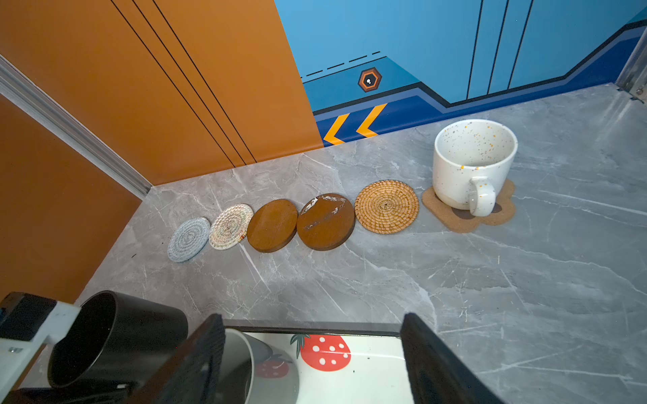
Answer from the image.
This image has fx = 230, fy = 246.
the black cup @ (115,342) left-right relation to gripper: left
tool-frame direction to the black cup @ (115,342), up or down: down
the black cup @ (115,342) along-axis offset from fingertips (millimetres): 83
